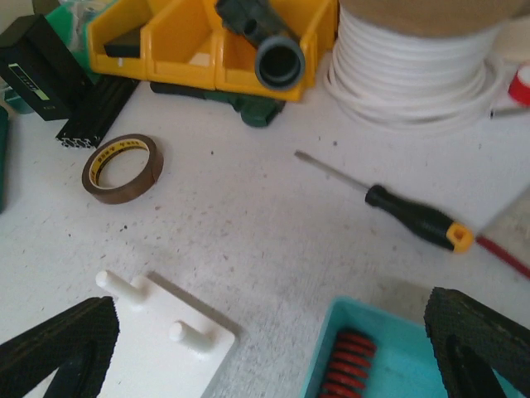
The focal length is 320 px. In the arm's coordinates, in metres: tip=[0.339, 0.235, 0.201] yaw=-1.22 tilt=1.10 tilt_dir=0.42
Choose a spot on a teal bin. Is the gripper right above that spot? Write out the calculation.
Teal bin: at (403, 372)
Going straight down, the gripper lands at: (304, 383)
Gap right in the picture ≈ 0.075 m
Gap up in the picture ≈ 0.006 m
Picture right, in the arm's axes = (cos(yaw), sin(yaw)) = (cos(-1.22), sin(-1.22)) = (0.344, -0.939)
Picture up, in the arm's axes = (-sin(yaw), cos(yaw)) = (0.939, 0.344)
Move = gap right · picture right + gap up · picture up = 0.075 · (0.344, -0.939) + 0.006 · (0.939, 0.344) = (0.031, -0.068) m
Target = tip + move = (0.339, 0.235) + (0.031, -0.068) = (0.370, 0.167) m
Length of the move = √(0.031² + (-0.068)²) = 0.075 m
Lined up (within 0.02 m)? 0.075 ≥ 0.02, so no
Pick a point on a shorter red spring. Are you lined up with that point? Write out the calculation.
Shorter red spring: at (354, 350)
Going straight down, the gripper lands at: (304, 383)
Gap right in the picture ≈ 0.038 m
Gap up in the picture ≈ 0.018 m
Picture right, in the arm's axes = (cos(yaw), sin(yaw)) = (cos(-1.22), sin(-1.22)) = (0.344, -0.939)
Picture up, in the arm's axes = (-sin(yaw), cos(yaw)) = (0.939, 0.344)
Move = gap right · picture right + gap up · picture up = 0.038 · (0.344, -0.939) + 0.018 · (0.939, 0.344) = (0.030, -0.029) m
Target = tip + move = (0.339, 0.235) + (0.030, -0.029) = (0.369, 0.206) m
Length of the move = √(0.030² + (-0.029)²) = 0.042 m
Lined up (within 0.02 m)? 0.042 ≥ 0.02, so no
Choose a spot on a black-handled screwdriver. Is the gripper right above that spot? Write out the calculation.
Black-handled screwdriver: at (427, 223)
Going straight down, the gripper lands at: (304, 383)
Gap right in the picture ≈ 0.116 m
Gap up in the picture ≈ 0.116 m
Picture right, in the arm's axes = (cos(yaw), sin(yaw)) = (cos(-1.22), sin(-1.22)) = (0.344, -0.939)
Picture up, in the arm's axes = (-sin(yaw), cos(yaw)) = (0.939, 0.344)
Move = gap right · picture right + gap up · picture up = 0.116 · (0.344, -0.939) + 0.116 · (0.939, 0.344) = (0.149, -0.069) m
Target = tip + move = (0.339, 0.235) + (0.149, -0.069) = (0.488, 0.166) m
Length of the move = √(0.149² + (-0.069)²) = 0.164 m
Lined up (within 0.02 m)? 0.164 ≥ 0.02, so no
